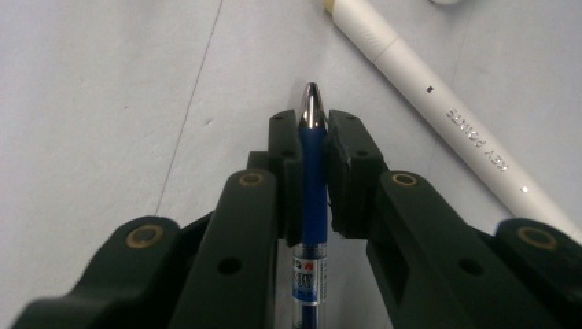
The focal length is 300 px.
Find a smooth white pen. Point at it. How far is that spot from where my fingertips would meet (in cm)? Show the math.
Where the fingertips would meet: at (304, 151), depth ≈ 10.8 cm
Smooth white pen: at (358, 19), depth ≈ 10.0 cm
Forward = object depth − fingertip depth = 10.0 − 10.8 = -0.8 cm
Right of the fingertips ≈ 1.8 cm
Down from the fingertips ≈ -4.4 cm
Total distance = √(forward² + right² + down²) = √((-0.8)² + 1.8² + (-4.4)²) = 4.8 cm
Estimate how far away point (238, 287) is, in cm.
4.7
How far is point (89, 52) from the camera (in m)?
0.105
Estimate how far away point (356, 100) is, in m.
0.110
